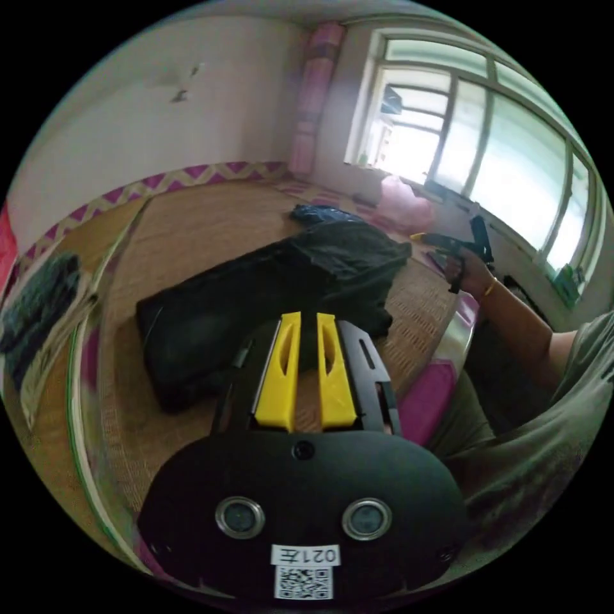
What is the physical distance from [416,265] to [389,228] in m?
0.452

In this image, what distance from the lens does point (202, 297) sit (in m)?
0.316

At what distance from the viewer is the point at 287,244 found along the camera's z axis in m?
0.432

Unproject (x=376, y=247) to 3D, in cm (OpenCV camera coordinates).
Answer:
(21.5, -21.6, 54.7)

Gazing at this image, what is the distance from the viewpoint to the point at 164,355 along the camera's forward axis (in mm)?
232

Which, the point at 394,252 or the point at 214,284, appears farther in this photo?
the point at 394,252

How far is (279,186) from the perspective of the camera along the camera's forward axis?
4.738 ft

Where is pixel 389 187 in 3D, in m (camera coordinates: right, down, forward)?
(0.502, -0.798, 0.918)

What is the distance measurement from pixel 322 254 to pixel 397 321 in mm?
249

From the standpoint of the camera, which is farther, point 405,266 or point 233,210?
point 233,210

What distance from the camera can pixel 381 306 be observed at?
36.5cm

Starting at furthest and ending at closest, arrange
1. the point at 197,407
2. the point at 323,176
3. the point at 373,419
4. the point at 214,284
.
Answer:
the point at 323,176
the point at 214,284
the point at 197,407
the point at 373,419

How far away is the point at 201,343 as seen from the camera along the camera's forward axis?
0.258m

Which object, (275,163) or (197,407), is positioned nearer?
(197,407)

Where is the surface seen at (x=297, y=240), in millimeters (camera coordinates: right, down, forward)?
(-37, -205, 479)

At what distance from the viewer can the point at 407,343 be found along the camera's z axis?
0.327 meters

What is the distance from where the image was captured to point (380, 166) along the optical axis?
1351 millimetres

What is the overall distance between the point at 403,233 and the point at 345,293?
2.711 ft

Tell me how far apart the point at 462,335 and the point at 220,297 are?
0.578m

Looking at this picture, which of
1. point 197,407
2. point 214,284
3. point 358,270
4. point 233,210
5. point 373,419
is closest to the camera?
point 373,419

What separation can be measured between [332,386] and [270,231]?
678 millimetres

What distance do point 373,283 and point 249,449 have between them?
40.8 centimetres

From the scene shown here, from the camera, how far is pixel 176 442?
16.7cm
